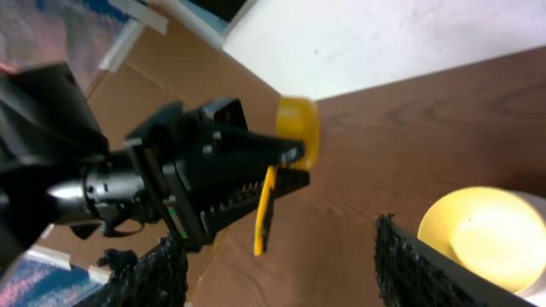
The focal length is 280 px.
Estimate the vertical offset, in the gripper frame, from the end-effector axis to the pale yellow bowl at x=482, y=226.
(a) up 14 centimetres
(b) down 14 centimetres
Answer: (b) down 14 centimetres
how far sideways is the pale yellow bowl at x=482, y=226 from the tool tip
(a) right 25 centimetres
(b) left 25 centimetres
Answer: (a) right 25 centimetres
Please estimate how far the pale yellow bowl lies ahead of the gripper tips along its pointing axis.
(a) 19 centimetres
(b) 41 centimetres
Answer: (a) 19 centimetres
